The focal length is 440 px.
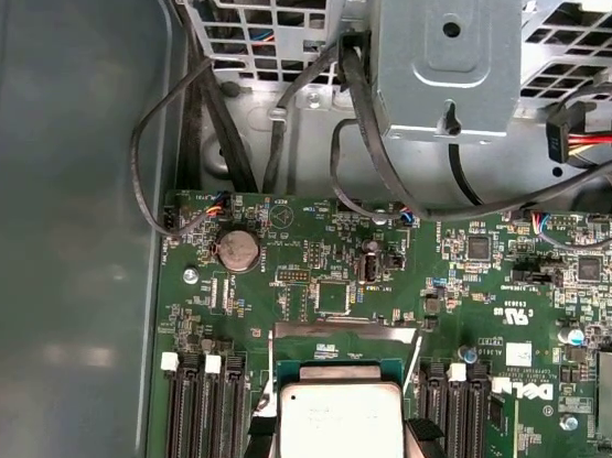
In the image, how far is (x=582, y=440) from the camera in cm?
21.3

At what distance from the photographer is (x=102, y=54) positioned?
15.8cm

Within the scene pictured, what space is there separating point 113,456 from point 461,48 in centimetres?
20.9

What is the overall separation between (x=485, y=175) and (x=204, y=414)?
195mm

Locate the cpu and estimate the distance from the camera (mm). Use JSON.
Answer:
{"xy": [340, 442], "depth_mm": 139}

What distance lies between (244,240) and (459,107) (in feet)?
0.386

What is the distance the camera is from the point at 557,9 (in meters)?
0.168

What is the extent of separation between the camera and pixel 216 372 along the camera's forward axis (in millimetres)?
200

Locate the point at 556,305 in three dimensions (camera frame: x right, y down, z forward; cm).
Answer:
(12.9, 3.9, 22.0)

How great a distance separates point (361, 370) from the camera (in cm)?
15.1

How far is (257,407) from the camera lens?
211 mm

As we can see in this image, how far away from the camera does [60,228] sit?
135mm

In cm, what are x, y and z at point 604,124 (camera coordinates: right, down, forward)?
(17.0, -5.9, 24.8)

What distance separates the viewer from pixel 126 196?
185 millimetres

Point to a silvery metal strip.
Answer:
[330, 328]

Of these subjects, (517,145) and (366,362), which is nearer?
(366,362)

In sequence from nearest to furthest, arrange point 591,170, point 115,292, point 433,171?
1. point 115,292
2. point 591,170
3. point 433,171

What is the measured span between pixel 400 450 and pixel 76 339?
0.116 metres

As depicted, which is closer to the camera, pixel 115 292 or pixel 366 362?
pixel 366 362
